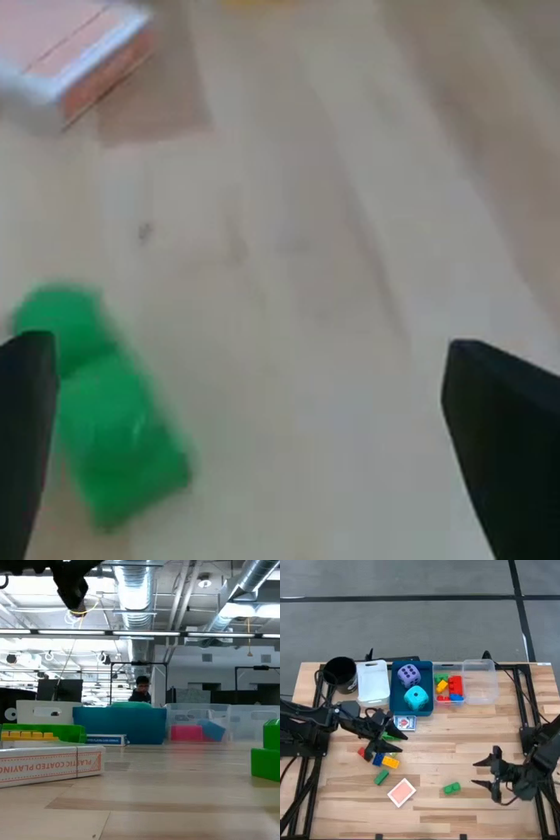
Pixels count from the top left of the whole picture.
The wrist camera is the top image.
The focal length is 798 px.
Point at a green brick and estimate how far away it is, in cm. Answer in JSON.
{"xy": [101, 429], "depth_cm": 20.0}
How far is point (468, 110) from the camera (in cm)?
31.6
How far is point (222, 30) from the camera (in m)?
0.369
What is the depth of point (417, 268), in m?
0.267
